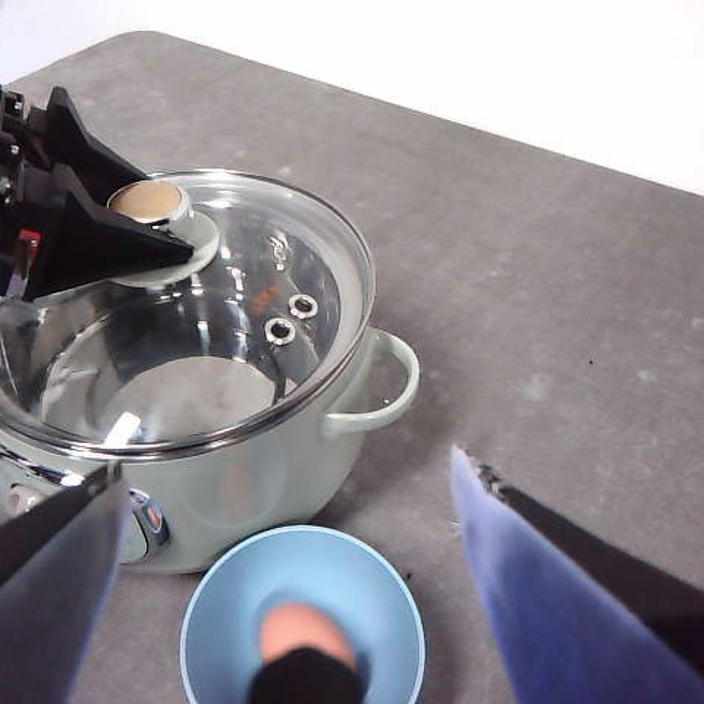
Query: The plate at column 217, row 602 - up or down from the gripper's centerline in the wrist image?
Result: down
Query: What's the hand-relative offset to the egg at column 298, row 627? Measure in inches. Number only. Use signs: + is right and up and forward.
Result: 0.1, -7.5, 6.2
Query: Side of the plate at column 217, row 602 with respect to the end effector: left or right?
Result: left
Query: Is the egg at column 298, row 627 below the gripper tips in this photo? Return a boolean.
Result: true
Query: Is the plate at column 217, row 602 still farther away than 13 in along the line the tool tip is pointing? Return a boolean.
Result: false
